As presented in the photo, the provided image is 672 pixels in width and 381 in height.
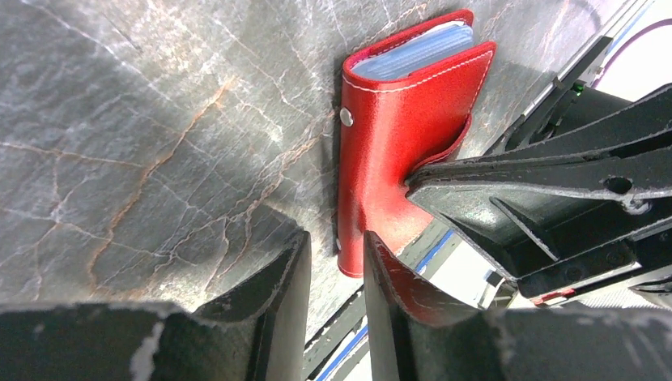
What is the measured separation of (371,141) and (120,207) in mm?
77

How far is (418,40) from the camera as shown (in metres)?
0.123

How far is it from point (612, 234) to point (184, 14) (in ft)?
0.577

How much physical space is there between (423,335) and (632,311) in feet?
0.071

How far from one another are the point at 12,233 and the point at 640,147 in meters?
0.206

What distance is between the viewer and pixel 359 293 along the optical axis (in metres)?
0.238

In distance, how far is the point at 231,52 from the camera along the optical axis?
8.5 centimetres

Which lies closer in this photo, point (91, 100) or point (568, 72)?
point (91, 100)

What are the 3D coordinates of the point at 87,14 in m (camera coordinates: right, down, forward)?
(-0.044, -0.031, 0.063)

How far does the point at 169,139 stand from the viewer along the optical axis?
0.280 feet

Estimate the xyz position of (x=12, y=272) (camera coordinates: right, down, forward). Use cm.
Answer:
(-7.0, 1.8, 7.5)

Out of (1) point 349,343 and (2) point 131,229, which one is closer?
(2) point 131,229

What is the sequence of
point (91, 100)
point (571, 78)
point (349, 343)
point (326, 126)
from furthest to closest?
point (571, 78)
point (349, 343)
point (326, 126)
point (91, 100)

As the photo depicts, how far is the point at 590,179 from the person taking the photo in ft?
0.450

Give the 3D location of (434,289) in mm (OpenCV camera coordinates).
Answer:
(24, 24, 84)

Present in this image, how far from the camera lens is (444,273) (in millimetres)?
385

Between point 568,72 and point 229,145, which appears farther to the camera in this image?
point 568,72

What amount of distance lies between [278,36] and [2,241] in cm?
7.6

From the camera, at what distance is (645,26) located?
0.512 meters

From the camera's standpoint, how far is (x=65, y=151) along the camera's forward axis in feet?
0.232

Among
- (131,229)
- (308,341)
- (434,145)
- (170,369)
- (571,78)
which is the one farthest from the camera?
(571,78)

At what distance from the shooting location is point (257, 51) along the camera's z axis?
0.296ft

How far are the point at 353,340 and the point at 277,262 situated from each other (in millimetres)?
201
